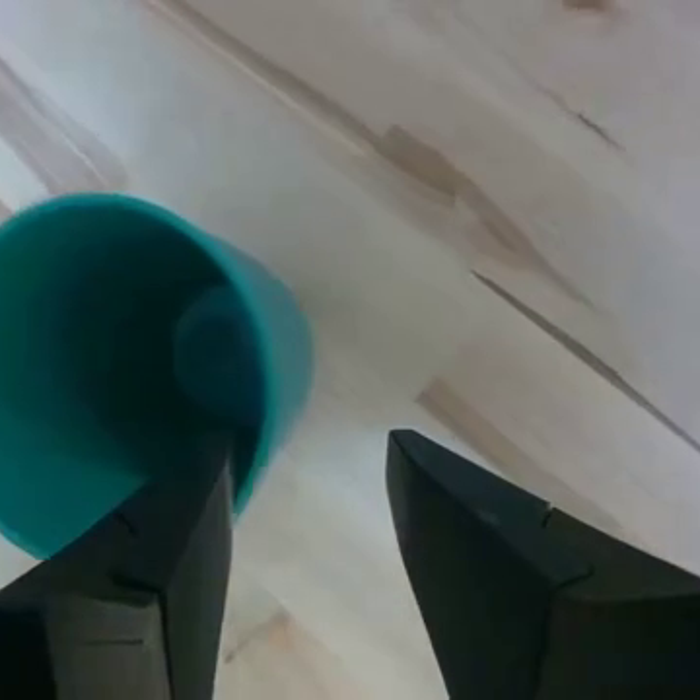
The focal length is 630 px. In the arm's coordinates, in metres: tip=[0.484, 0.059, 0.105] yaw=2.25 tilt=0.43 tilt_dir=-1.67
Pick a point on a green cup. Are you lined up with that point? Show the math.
Green cup: pixel (123, 349)
Spot straight below the gripper: (399, 384)
Error right in the picture ~ -0.082 m
Error up in the picture ~ 0.013 m
Picture right, in the arm's axes = (cos(yaw), sin(yaw)) = (cos(2.25), sin(2.25)) = (-0.628, 0.778)
Picture up, in the arm's axes = (-sin(yaw), cos(yaw)) = (-0.778, -0.628)
Move = error right * picture right + error up * picture up = -0.082 * (-0.628, 0.778) + 0.013 * (-0.778, -0.628) = (0.041, -0.072) m
Target = tip + move = (0.484, 0.059) + (0.041, -0.072) = (0.525, -0.013) m
Distance to move = sqrt(0.041**2 + (-0.072)**2) = 0.083 m
Lined up (within 0.02 m)? 0.083 >= 0.02, so no
